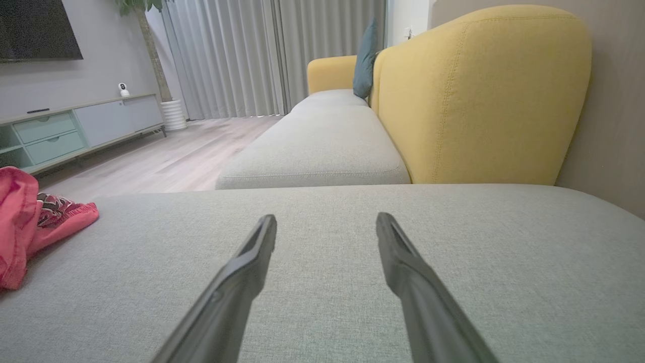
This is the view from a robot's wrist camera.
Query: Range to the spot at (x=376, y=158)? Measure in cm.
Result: ~69.8 cm
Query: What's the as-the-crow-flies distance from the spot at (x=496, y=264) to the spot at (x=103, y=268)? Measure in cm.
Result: ~47.7 cm
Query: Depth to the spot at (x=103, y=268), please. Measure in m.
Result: ~0.312 m
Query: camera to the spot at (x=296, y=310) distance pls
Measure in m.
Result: ~0.236 m
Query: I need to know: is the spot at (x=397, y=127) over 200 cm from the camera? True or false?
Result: False
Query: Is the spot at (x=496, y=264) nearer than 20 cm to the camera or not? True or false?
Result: False
